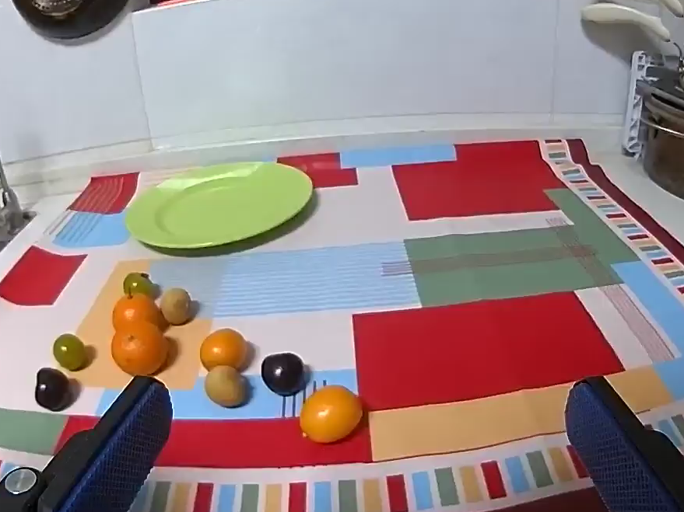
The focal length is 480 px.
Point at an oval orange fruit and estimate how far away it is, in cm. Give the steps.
Location: (331, 413)
Opposite edges: (299, 414), (365, 414)
Apparent span = 365 - 299 = 66 px
Real span ≈ 3.8 cm
Distance from the camera = focal length × real span / apparent span = 480 × 3.8 / 66 = 27.6 cm
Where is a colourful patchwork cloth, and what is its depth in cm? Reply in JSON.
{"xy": [487, 347], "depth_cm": 32.8}
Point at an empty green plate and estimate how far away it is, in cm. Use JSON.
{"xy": [220, 203], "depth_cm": 54.7}
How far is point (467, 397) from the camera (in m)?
0.287
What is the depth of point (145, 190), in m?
0.600
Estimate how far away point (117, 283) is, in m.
0.412
